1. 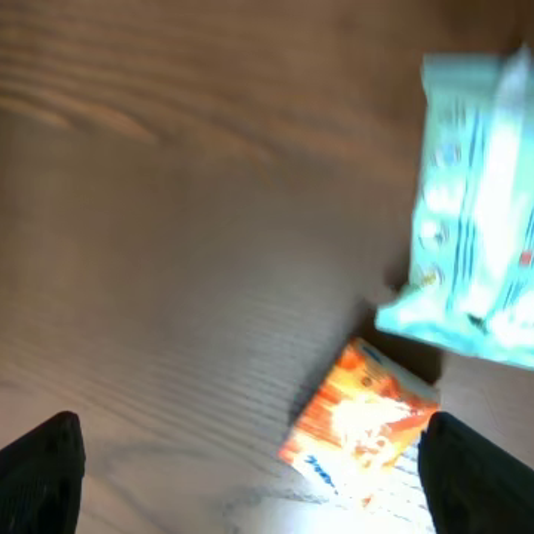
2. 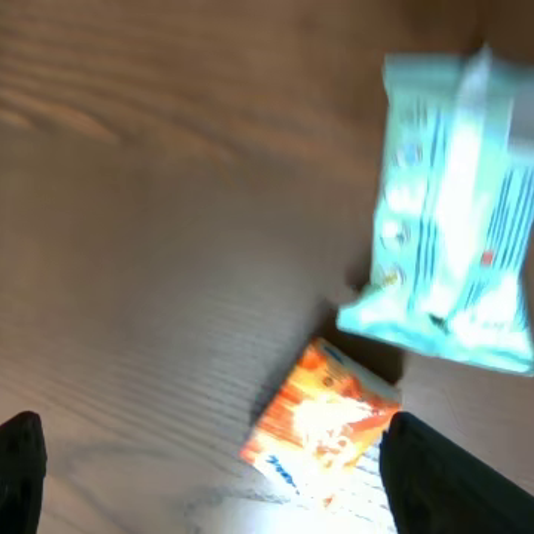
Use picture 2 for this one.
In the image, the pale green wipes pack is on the right.
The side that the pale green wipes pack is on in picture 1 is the right.
